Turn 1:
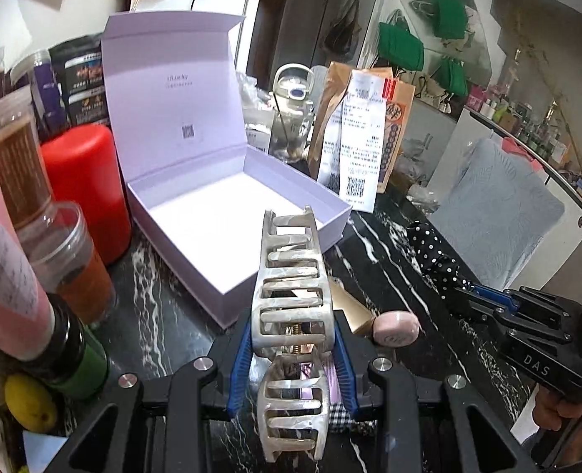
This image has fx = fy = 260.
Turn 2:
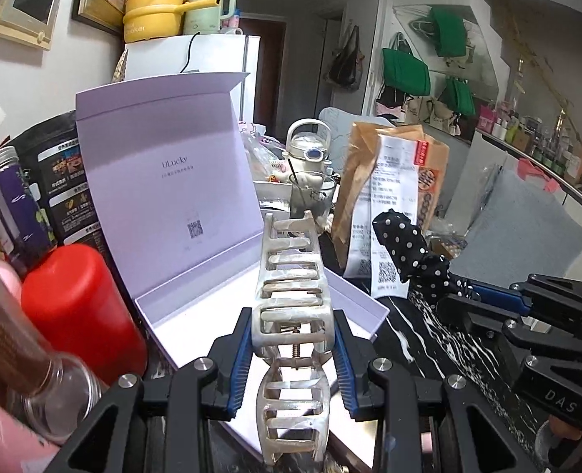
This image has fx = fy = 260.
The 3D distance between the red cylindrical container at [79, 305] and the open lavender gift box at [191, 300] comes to 19.3 cm.
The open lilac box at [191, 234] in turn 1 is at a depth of 32.0 cm.
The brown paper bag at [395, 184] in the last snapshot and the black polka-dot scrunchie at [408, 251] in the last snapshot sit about 26.0 cm from each other.
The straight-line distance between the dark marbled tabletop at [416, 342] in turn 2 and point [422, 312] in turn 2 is 6.6 cm.
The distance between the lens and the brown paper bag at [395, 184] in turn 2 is 35.9 cm.
